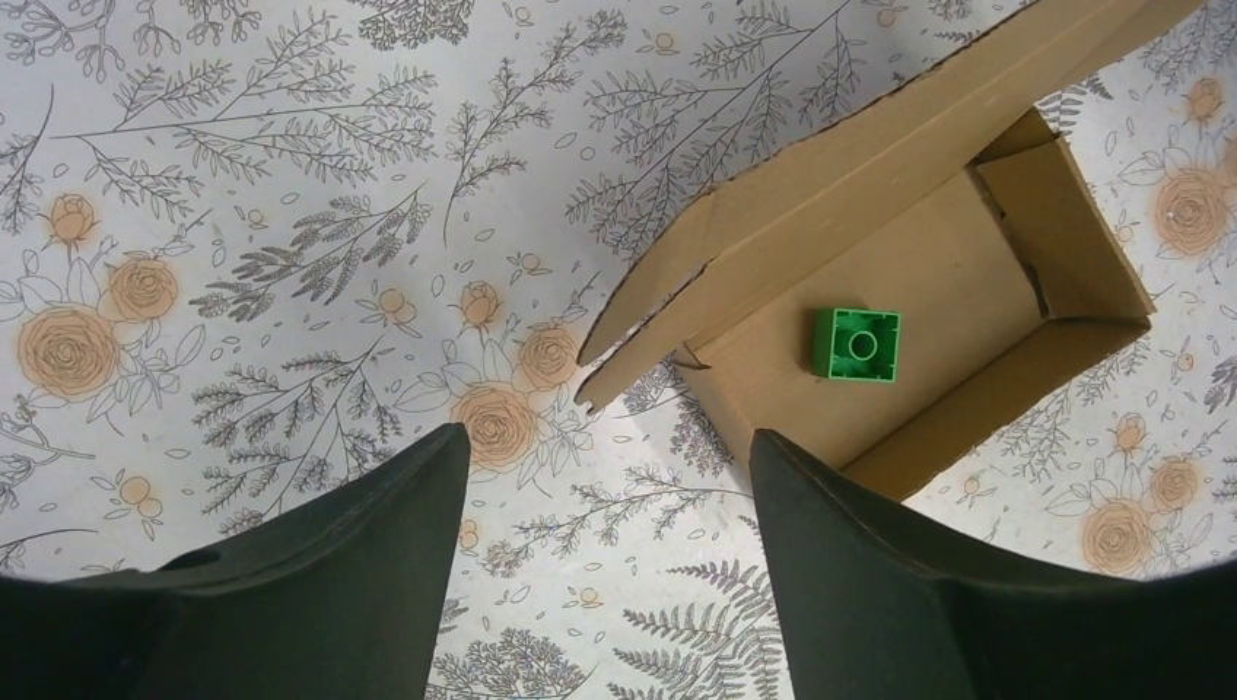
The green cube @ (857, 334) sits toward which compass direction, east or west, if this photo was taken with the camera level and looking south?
west

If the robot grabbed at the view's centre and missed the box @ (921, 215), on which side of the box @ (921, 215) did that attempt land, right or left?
left

